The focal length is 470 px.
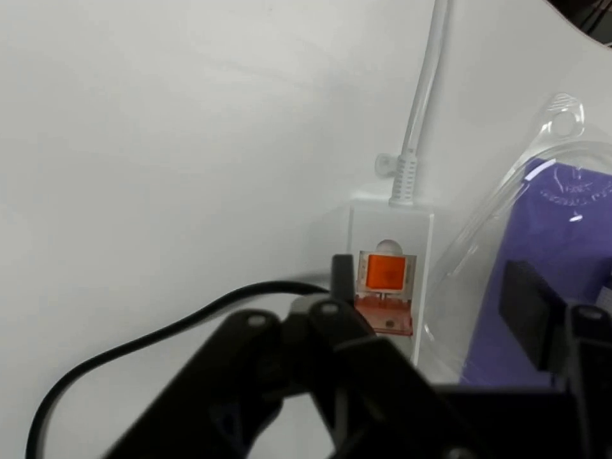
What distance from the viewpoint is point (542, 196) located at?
0.28 meters

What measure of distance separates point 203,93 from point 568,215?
242 mm

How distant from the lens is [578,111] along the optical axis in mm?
268

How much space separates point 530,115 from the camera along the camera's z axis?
273 mm

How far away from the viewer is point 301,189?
302 millimetres

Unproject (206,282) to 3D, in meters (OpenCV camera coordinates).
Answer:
(-0.067, 0.036, 0.324)

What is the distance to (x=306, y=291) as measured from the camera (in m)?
0.31

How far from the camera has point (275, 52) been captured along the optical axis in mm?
289

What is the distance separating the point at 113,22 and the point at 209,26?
6.0cm

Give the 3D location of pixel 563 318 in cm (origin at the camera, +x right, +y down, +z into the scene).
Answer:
(6.9, 2.4, 11.9)

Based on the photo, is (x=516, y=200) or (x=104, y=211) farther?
(x=104, y=211)

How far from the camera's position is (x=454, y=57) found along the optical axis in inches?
10.78

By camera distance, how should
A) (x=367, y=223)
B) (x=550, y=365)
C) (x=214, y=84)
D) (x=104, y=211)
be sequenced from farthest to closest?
(x=104, y=211) → (x=214, y=84) → (x=367, y=223) → (x=550, y=365)

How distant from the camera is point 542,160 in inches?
10.89

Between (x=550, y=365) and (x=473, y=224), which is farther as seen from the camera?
(x=473, y=224)

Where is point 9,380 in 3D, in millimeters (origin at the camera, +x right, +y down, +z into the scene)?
(-214, 110, 361)

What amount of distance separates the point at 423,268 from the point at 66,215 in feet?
0.78

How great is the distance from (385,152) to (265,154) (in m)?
0.08

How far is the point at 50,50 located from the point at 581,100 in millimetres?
328

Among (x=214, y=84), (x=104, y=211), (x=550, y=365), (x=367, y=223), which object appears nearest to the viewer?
(x=550, y=365)

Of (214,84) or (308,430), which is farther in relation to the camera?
(308,430)

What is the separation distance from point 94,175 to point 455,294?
0.818 ft

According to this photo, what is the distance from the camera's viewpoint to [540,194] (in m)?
0.28
